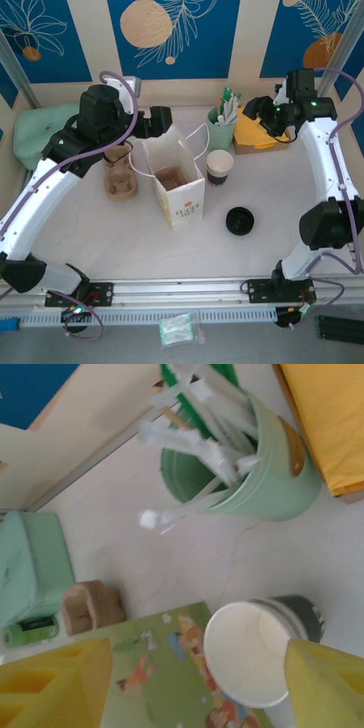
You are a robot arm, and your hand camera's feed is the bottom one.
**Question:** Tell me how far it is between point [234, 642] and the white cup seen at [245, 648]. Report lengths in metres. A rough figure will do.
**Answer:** 0.02 m

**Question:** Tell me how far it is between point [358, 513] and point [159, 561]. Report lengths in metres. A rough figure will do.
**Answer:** 0.30 m

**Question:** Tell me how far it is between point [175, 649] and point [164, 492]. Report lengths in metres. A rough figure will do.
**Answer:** 0.25 m

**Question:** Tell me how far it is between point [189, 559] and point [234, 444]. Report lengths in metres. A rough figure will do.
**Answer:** 0.25 m

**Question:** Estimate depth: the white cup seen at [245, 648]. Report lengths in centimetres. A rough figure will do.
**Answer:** 31 cm

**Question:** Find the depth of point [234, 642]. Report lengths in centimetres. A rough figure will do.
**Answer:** 30 cm

